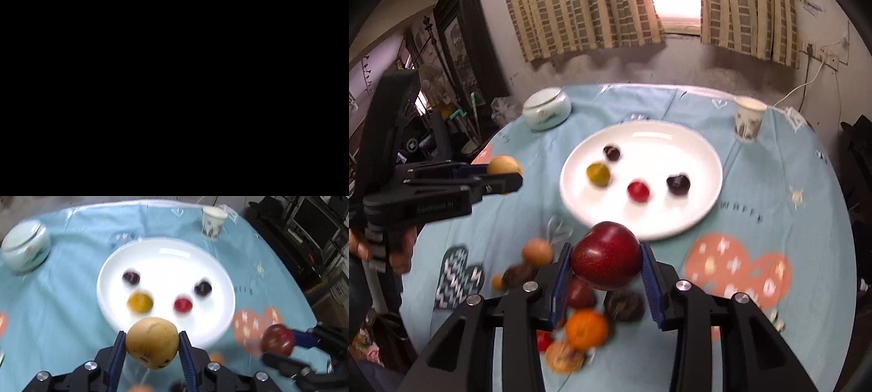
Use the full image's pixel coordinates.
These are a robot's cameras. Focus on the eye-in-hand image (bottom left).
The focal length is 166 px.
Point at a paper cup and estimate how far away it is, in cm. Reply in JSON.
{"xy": [213, 223], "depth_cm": 39.1}
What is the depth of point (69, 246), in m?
0.36
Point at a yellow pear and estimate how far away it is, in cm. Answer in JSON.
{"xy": [152, 346], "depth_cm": 9.8}
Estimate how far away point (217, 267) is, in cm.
33.1
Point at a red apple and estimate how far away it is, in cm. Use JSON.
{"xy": [278, 343], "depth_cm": 11.3}
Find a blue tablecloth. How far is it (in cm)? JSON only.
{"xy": [57, 310], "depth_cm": 26.4}
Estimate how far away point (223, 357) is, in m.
0.25
